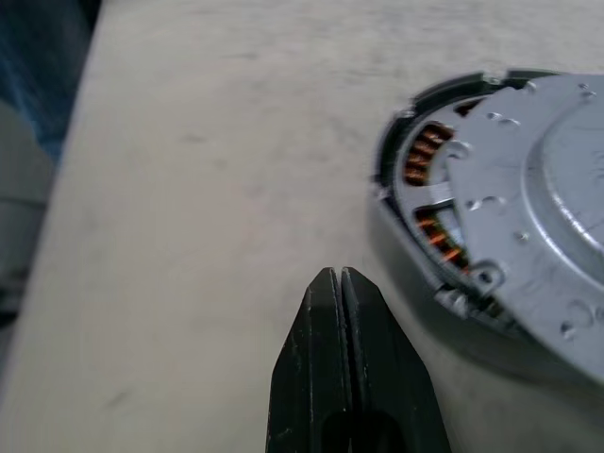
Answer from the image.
**Question:** Pixel 515,83 is how far from pixel 227,317, in metres?
**Answer:** 0.105

**Question:** What distance separates pixel 95,230 from the camera, in metres?
**Answer:** 0.115

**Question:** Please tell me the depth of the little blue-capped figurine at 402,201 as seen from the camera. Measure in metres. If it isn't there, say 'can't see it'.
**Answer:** can't see it

**Question:** Give a pixel on the motor housing, and its distance along the optical axis in metres. If it isn't there, say 'can't see it'.
**Answer:** 385,189, 0.097 m

